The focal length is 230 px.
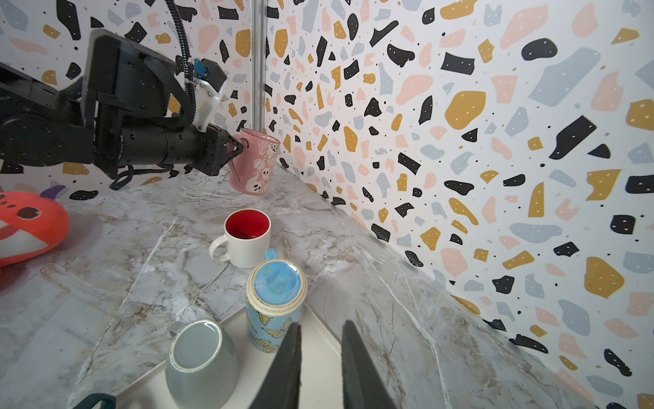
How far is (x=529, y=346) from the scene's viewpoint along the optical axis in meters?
0.451

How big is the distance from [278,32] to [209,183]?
1.415 feet

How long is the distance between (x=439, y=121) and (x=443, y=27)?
14.4cm

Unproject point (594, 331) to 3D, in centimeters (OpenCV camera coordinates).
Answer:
(45.4, 19.9, 38.1)

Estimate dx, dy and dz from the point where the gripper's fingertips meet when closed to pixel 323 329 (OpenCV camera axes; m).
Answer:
(0.001, 0.148, 0.293)

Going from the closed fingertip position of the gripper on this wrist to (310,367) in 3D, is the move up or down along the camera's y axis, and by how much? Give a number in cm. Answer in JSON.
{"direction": "down", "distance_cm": 18.3}

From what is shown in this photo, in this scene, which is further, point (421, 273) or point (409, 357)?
point (421, 273)

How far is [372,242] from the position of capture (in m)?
0.583

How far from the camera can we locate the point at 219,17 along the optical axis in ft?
1.926

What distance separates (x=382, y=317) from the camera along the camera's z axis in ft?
1.428

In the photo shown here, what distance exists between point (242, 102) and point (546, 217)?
0.796 metres

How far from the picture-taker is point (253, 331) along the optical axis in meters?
0.331

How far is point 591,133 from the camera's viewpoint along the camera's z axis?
0.320 m

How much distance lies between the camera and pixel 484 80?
1.242 feet

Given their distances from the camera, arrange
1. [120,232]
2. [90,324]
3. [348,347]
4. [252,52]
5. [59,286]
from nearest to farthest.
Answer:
[348,347] → [90,324] → [59,286] → [120,232] → [252,52]

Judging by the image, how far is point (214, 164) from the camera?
345mm

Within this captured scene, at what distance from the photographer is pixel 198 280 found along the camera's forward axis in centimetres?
42.3

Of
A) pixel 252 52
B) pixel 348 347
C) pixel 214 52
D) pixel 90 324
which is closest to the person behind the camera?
pixel 348 347

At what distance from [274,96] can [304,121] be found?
0.143 meters

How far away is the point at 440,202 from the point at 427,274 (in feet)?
0.587

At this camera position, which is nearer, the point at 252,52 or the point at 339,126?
the point at 339,126

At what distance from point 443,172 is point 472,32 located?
0.221m

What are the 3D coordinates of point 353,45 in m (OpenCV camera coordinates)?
(0.068, -0.323, 0.505)

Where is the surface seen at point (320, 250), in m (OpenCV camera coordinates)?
(-0.003, 0.102, 0.533)

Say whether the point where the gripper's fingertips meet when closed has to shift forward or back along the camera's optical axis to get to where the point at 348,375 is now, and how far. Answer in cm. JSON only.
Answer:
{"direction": "back", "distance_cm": 2.1}

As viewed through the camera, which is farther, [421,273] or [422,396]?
[421,273]

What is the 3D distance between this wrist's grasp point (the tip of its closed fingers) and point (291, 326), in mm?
16
